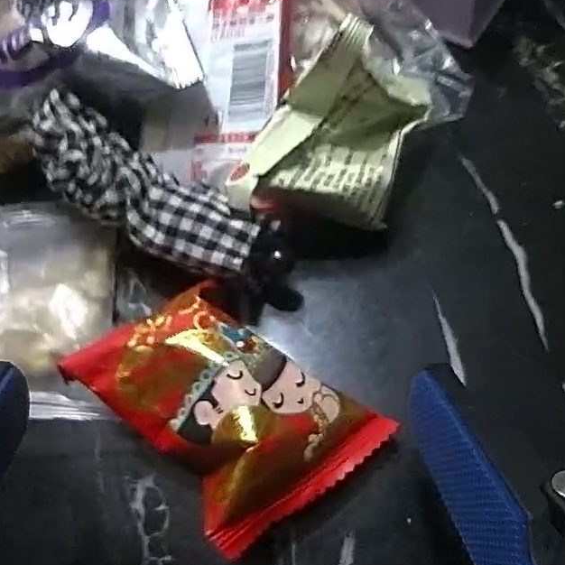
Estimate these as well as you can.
In camera-relative terms, what left/right, up/down and forward/back movement carries the black-and-white checked cloth at 187,226 to the position of the red candy packet at 267,438?
A) right 0.019 metres, then up 0.044 metres, then back 0.043 metres
B) right 0.019 metres, then down 0.044 metres, then back 0.043 metres
B)
Estimate the width of the black-and-white checked cloth at 187,226: is it above 0.011 metres?
A) Yes
B) No
A)
